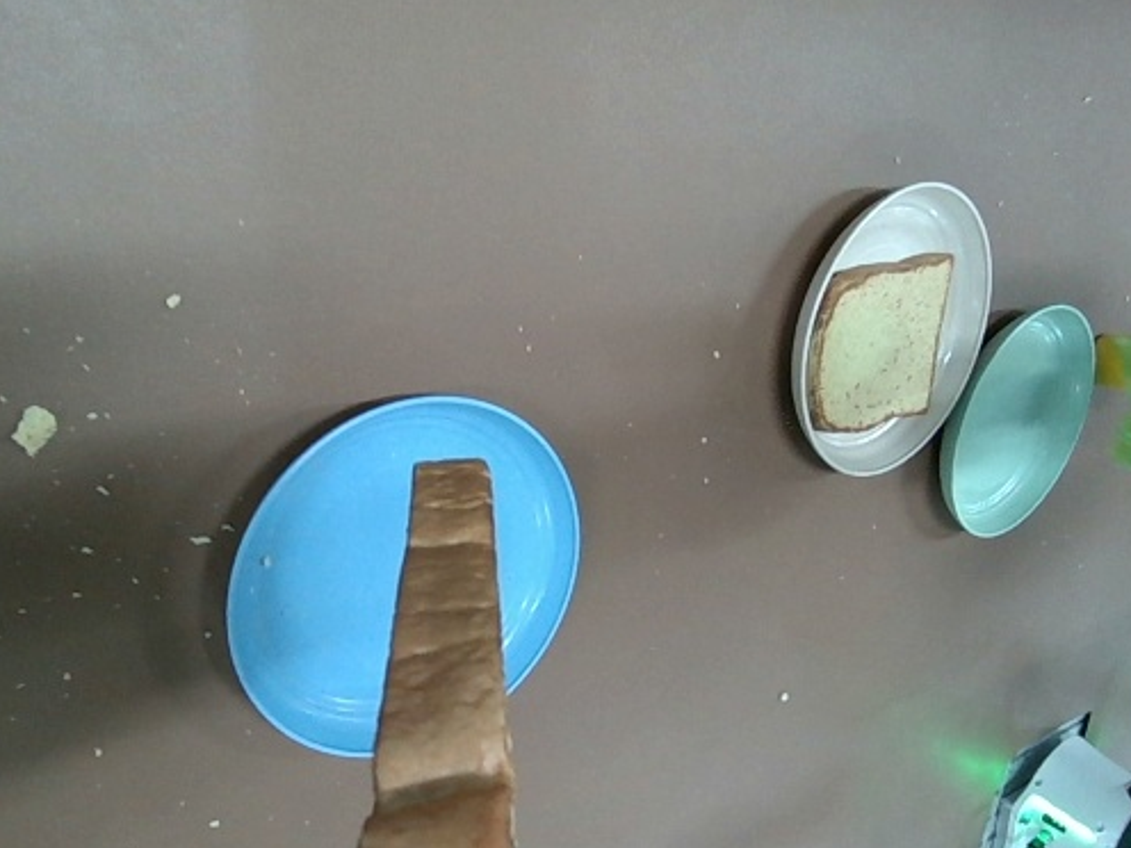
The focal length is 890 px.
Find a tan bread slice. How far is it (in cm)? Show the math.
Location: (881, 313)
Edges: (862, 429), (888, 263)
Size in the image = √((888 − 862)² + (429 − 263)²) = 168 px
True size ≈ 10.9 cm
Depth = focal length × true size / size in the image = 890 × 10.9 / 168 = 57.7 cm
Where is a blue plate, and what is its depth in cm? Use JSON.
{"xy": [318, 561], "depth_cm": 43.4}
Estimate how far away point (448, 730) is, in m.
0.129
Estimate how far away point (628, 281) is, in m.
0.484
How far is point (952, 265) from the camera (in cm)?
60.4
